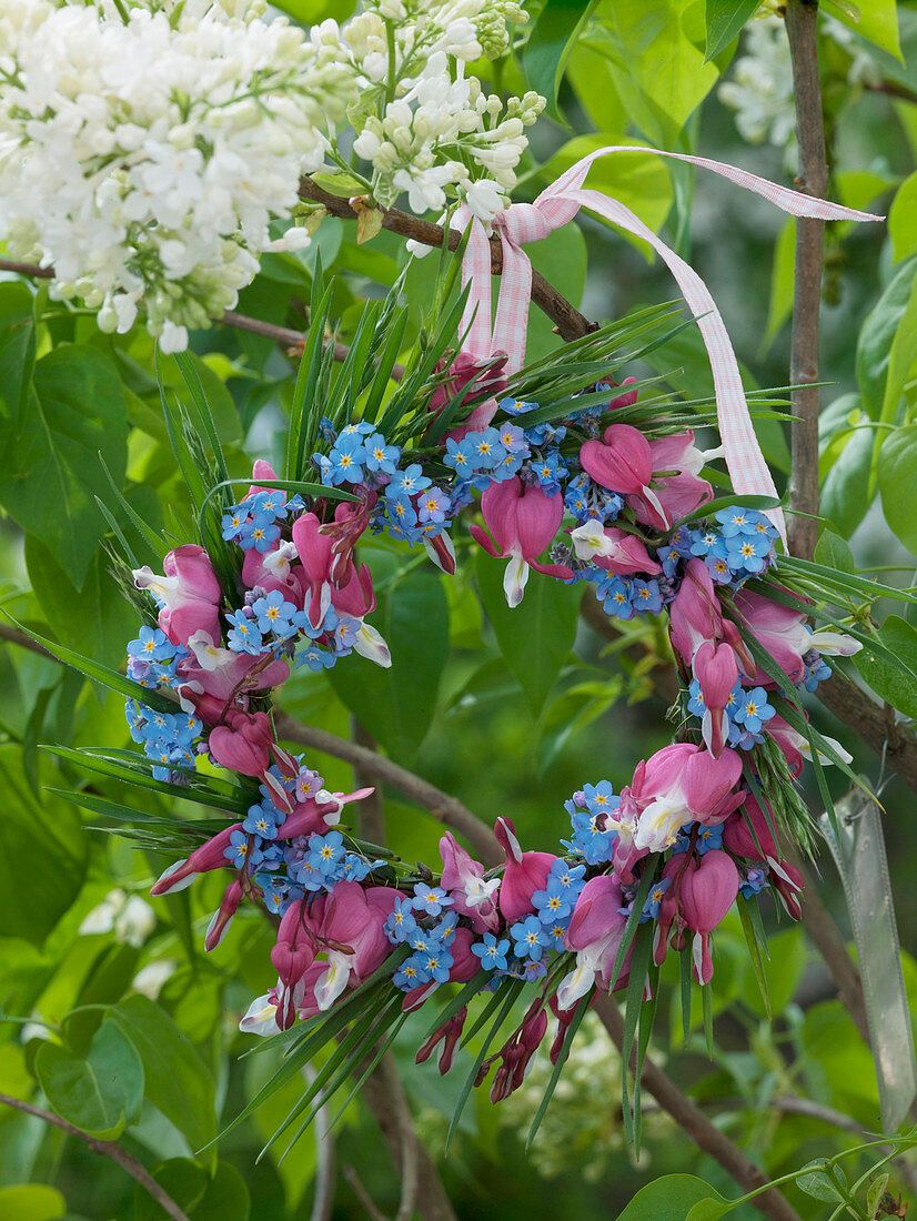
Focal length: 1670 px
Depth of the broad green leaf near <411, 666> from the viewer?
I'd estimate 48.9 centimetres.
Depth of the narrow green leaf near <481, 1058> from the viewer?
I'd estimate 36.5 centimetres.
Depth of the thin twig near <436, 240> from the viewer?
I'd estimate 35.7 centimetres.
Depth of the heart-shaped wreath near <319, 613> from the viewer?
I'd estimate 34.2 centimetres.
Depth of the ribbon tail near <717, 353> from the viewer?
I'd estimate 36.3 centimetres.
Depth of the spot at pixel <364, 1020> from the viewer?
I'd estimate 37.4 centimetres.
